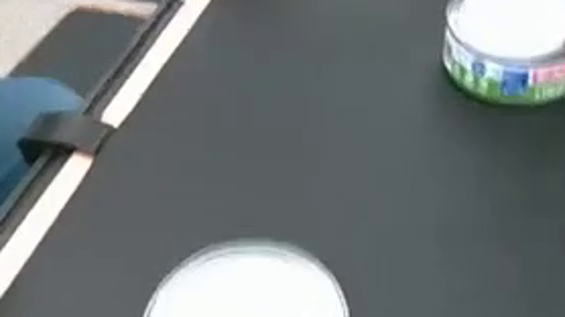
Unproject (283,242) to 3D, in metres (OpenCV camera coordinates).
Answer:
(0.001, 0.043, 0.334)

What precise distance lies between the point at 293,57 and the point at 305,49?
0.035 ft

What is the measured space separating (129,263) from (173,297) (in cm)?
6.6

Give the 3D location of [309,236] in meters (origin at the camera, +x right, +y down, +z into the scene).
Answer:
(0.014, 0.040, 0.334)

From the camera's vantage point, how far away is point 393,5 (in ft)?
1.54

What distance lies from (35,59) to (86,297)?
1.67m

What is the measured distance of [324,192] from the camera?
0.35 m

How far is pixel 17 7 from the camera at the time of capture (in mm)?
2140

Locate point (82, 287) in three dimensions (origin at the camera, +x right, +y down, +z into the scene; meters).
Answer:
(-0.101, 0.065, 0.325)

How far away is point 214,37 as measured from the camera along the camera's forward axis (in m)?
0.46

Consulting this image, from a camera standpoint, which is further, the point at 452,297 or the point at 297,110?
the point at 297,110

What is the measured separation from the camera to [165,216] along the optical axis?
35.4cm

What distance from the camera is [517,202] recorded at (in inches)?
13.29

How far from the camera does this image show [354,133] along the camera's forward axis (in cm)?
38.4

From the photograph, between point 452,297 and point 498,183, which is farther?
point 498,183

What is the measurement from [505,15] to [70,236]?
27.6 centimetres

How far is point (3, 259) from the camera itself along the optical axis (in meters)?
0.34

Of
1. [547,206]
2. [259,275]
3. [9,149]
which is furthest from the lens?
[9,149]

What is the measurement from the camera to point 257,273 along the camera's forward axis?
11.08 inches

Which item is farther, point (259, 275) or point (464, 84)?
point (464, 84)

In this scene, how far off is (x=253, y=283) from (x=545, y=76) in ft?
0.69

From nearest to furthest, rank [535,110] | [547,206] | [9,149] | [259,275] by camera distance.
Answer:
[259,275]
[547,206]
[535,110]
[9,149]

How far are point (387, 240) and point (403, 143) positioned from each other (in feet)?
0.23
